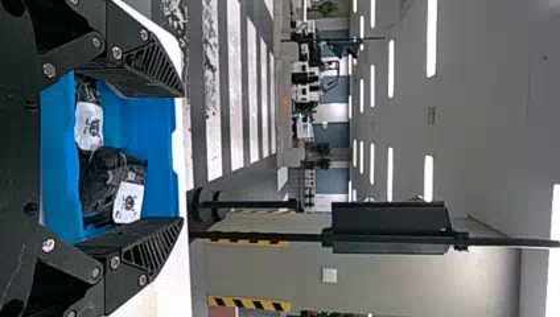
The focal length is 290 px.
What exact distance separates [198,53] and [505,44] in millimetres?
2736

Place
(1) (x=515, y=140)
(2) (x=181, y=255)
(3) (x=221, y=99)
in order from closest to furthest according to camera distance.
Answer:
(2) (x=181, y=255), (1) (x=515, y=140), (3) (x=221, y=99)

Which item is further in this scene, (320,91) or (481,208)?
(320,91)

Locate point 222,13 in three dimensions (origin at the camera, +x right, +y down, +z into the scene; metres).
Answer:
(-0.656, -1.634, 3.229)

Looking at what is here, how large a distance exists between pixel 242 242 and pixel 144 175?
2.27 m

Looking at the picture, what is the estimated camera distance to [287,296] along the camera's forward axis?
8.602 feet

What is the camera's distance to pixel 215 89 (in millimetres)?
3042

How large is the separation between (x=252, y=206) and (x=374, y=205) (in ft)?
3.89

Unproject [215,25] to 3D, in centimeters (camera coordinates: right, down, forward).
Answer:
(-68.2, -139.8, 301.5)

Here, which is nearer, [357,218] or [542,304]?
[357,218]

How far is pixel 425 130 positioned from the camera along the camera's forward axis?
4456 mm

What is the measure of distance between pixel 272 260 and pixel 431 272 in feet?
4.50

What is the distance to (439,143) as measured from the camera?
395.7cm

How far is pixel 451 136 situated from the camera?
3.59 metres

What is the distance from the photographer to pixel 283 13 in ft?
23.04

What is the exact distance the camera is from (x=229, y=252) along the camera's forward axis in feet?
8.77

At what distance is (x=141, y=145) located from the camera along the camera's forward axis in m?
0.54

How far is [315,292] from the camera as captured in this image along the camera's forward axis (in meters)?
2.58

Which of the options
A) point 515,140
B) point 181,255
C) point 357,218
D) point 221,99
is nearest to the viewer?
point 181,255

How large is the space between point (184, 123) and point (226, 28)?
1.62 m

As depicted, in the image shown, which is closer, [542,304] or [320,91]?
[542,304]

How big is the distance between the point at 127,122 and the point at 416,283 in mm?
2671

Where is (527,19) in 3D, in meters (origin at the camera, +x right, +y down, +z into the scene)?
(1.945, -1.090, 2.232)
